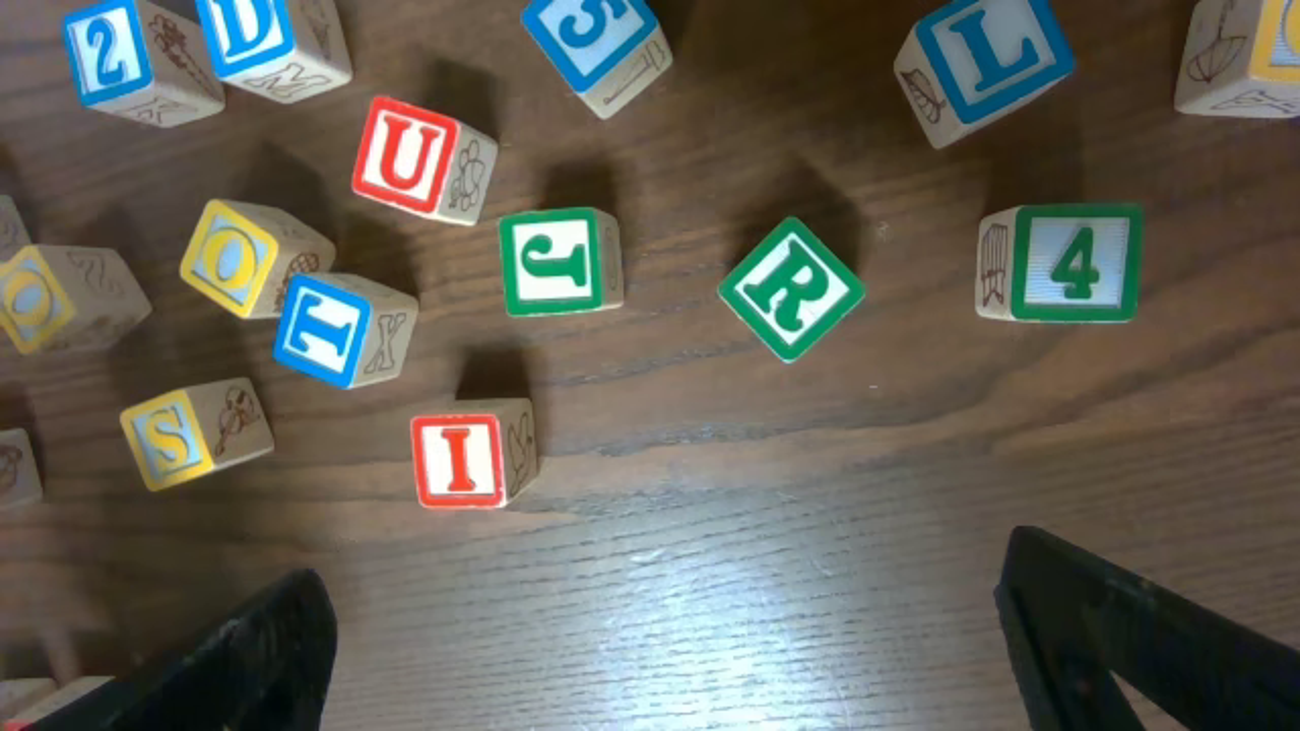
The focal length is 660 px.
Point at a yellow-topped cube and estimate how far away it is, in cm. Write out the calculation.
Position in the image: (254, 246)
Endpoints: (223, 307), (284, 211)
Size in the image = sqrt((284 - 223)^2 + (307 - 211)^2) = 114 px
Actual size: about 3.9 cm
Depth = focal length * actual size / size in the image = 660 * 3.9 / 114 = 22.6 cm
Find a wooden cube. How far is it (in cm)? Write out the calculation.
Position in the image: (472, 443)
Endpoints: (414, 461), (537, 449)
Size in the image = sqrt((537 - 414)^2 + (461 - 449)^2) = 124 px
Actual size: about 4.0 cm
Depth = focal length * actual size / size in the image = 660 * 4.0 / 124 = 21.3 cm
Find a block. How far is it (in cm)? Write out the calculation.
Position in the image: (561, 252)
Endpoints: (502, 266), (620, 258)
Size in the image = sqrt((620 - 502)^2 + (266 - 258)^2) = 118 px
Actual size: about 3.5 cm
Depth = focal length * actual size / size in the image = 660 * 3.5 / 118 = 19.6 cm
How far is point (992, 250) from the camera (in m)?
0.19
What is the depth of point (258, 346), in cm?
24.9
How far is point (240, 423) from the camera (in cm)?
24.0
